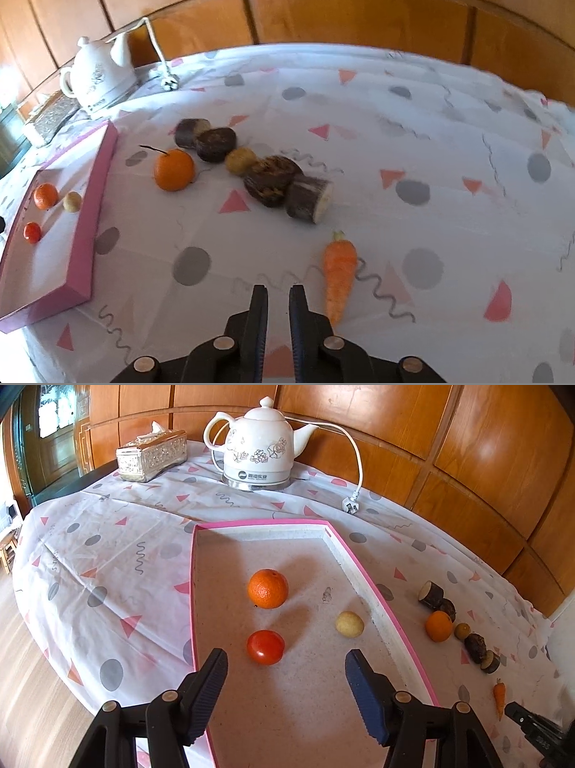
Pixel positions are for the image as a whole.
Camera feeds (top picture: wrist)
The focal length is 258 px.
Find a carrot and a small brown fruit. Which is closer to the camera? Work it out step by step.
Carrot: pixel (339, 271), depth ≈ 15.2 cm
Small brown fruit: pixel (240, 161), depth ≈ 21.6 cm
Compare the depths: 15.2 < 21.6
Closer: carrot
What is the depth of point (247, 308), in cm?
15.6
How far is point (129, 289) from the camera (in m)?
0.172
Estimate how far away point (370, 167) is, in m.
0.214
